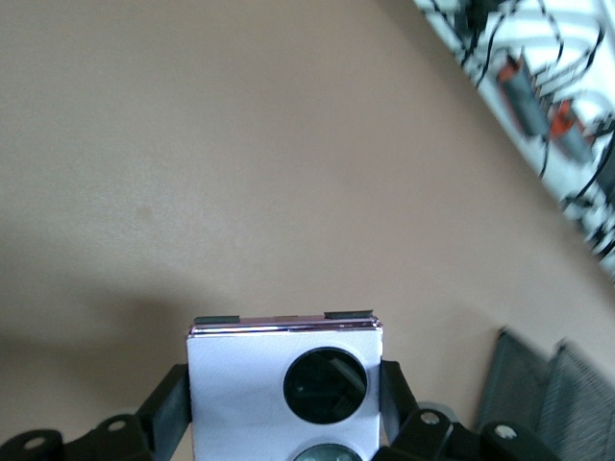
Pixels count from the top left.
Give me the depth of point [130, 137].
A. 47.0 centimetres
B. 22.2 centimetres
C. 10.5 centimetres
B. 22.2 centimetres
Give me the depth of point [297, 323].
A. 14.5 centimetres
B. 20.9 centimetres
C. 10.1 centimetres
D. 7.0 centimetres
A. 14.5 centimetres
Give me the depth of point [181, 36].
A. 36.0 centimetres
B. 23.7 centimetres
B. 23.7 centimetres
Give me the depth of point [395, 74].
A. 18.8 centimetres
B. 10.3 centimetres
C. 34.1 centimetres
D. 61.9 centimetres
C. 34.1 centimetres
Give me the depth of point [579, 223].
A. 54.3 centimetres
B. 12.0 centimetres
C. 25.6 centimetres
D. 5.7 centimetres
A. 54.3 centimetres
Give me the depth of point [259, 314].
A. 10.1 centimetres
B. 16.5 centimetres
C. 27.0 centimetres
C. 27.0 centimetres
